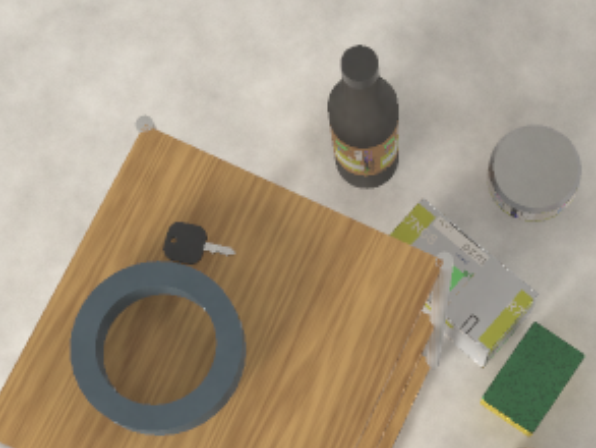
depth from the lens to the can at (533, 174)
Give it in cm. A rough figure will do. 126 cm
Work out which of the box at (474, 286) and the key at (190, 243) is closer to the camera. The key
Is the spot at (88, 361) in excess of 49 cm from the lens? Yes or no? Yes
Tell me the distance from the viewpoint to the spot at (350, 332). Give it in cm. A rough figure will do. 89 cm
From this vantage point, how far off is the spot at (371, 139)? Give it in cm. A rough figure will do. 118 cm
